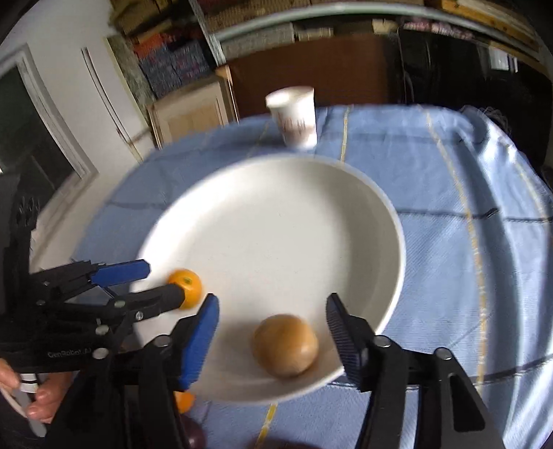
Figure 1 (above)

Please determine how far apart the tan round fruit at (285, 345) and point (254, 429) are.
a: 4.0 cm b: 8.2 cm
b
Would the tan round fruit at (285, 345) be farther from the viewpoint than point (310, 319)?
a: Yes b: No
b
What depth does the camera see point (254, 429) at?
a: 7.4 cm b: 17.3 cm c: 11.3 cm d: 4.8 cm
c
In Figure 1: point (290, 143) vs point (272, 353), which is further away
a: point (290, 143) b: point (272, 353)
a
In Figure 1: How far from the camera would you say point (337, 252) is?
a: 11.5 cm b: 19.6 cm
b
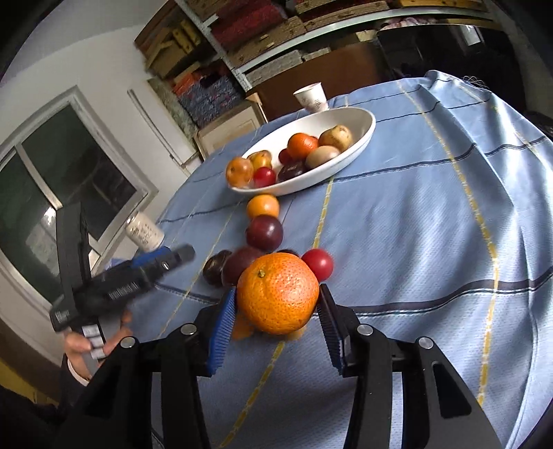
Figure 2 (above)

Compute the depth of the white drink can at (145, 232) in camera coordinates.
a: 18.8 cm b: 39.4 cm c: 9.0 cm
b
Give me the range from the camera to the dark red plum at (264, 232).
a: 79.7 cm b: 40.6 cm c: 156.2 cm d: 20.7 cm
d
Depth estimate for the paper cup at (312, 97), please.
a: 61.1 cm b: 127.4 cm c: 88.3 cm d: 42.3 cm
d
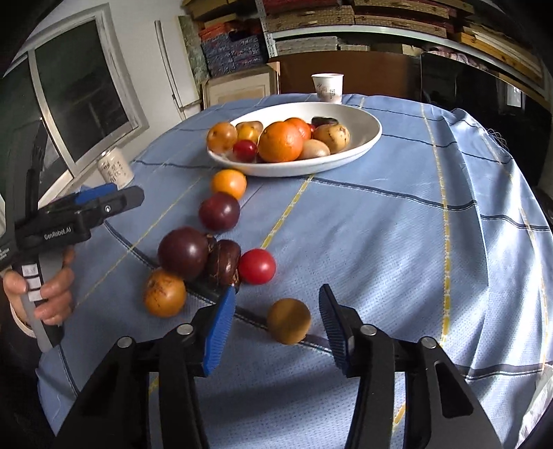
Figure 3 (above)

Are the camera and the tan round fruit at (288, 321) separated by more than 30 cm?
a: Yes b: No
b
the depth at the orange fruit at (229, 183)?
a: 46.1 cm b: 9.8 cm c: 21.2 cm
c
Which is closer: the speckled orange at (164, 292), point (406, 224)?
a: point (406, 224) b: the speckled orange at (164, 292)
b
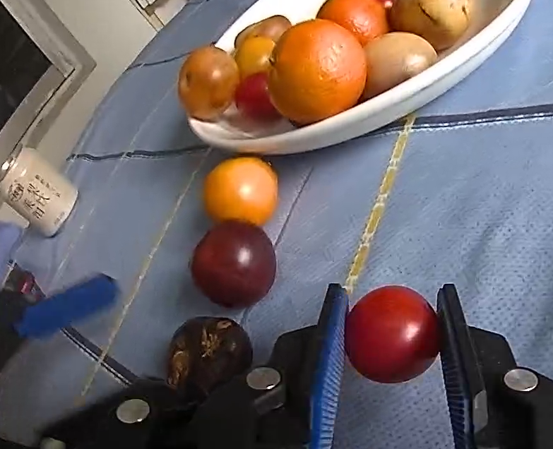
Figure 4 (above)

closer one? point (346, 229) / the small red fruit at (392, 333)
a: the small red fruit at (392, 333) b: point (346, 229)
a
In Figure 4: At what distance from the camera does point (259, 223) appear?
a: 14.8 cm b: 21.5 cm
b
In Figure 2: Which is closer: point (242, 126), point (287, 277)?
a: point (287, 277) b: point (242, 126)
a
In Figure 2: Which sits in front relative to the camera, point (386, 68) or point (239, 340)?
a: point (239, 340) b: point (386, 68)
a
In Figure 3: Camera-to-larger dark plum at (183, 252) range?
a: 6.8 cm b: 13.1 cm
b
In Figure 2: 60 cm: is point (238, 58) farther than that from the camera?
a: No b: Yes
b
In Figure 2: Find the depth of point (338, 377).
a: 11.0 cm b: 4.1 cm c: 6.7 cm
a
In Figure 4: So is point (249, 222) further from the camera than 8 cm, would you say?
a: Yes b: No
a
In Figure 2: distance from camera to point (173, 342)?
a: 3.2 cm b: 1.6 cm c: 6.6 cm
c
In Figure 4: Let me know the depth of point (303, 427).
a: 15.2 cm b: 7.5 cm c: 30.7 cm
b
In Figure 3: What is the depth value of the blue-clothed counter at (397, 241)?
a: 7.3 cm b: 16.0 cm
b
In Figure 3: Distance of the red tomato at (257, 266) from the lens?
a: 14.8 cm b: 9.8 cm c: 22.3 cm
a
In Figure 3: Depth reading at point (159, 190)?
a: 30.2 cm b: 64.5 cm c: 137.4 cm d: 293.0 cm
a
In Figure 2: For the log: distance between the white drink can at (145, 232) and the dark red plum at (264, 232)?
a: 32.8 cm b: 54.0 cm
a
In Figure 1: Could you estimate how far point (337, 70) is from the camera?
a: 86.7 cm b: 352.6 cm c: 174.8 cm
a
